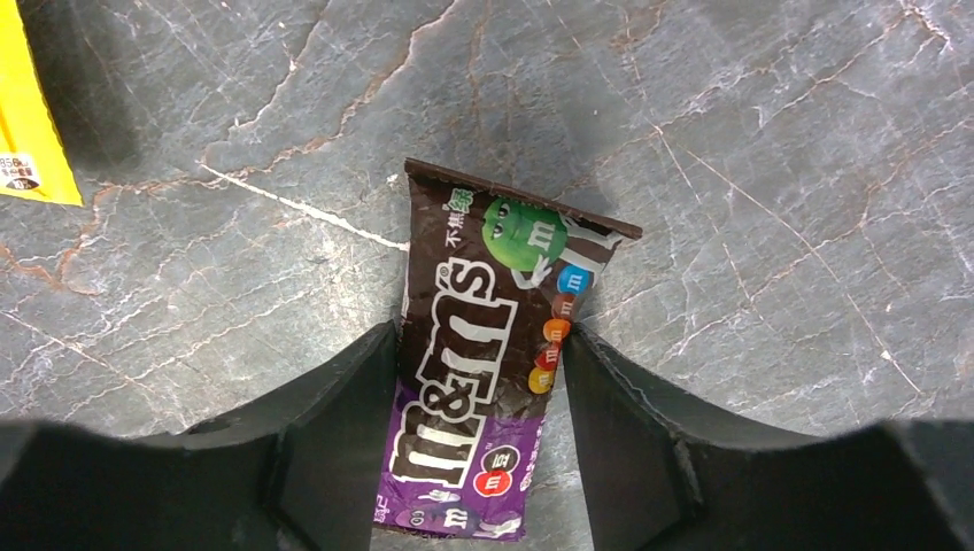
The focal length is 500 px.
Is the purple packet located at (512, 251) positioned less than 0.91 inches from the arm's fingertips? No.
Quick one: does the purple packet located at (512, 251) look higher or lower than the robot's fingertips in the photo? Higher.
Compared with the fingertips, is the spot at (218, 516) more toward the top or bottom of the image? Bottom.
